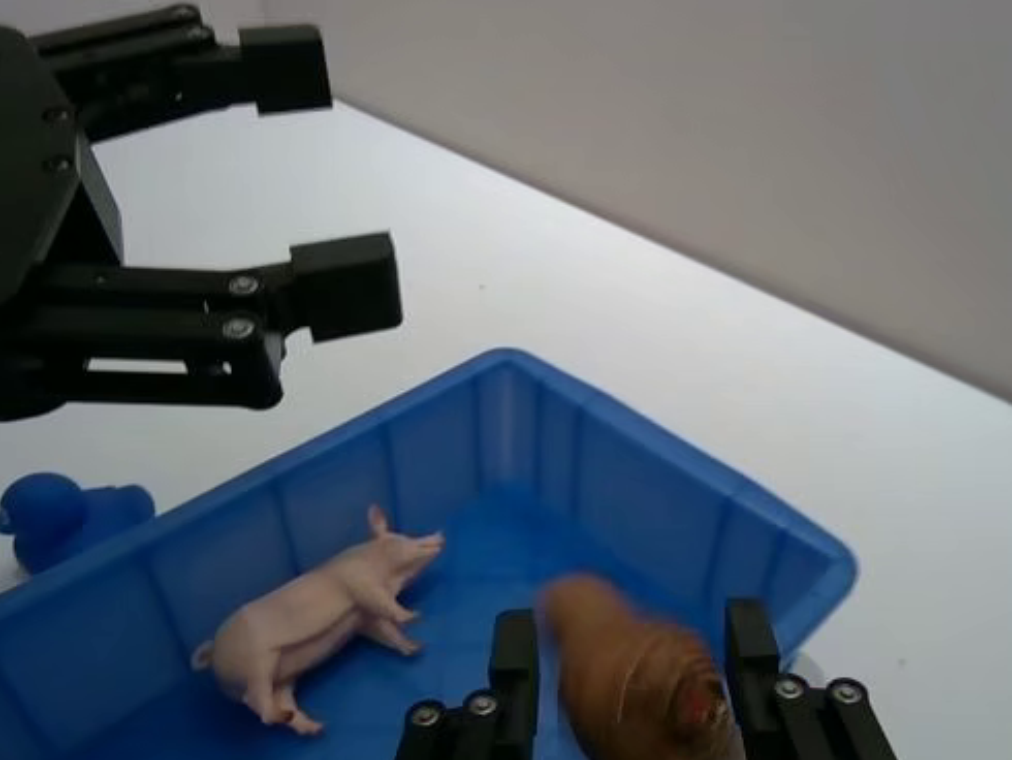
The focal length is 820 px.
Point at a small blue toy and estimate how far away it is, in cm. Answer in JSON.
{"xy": [56, 519], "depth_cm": 30.7}
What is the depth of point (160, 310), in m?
0.136
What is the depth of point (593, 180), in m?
0.623
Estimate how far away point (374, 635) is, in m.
0.304
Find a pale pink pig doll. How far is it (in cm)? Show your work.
Location: (323, 622)
Edges: (241, 701), (441, 534)
Size in pixels = sqrt((441 - 241)^2 + (701 - 534)^2) = 261 px
Physical size: about 9.3 cm
Depth = focal length * physical size / size in pixels = 820 * 9.3 / 261 = 29.2 cm
